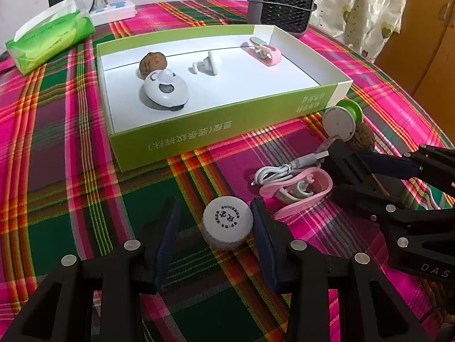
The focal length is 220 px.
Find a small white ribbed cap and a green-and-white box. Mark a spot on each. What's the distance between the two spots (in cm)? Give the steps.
Small white ribbed cap: at (228, 222), depth ≈ 10.8 cm
Green-and-white box: at (130, 141), depth ≈ 11.9 cm
Difference across the image ≈ 7.0 cm
Depth difference = 11.9 − 10.8 = 1.1 cm
Straight-line distance = √(difference across the image² + depth difference²) = √(7.0² + 1.1²) = 7.1 cm
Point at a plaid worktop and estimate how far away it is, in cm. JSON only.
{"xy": [38, 173], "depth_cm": 12.6}
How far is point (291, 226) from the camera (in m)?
0.126
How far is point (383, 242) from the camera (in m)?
0.119
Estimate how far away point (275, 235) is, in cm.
8.4
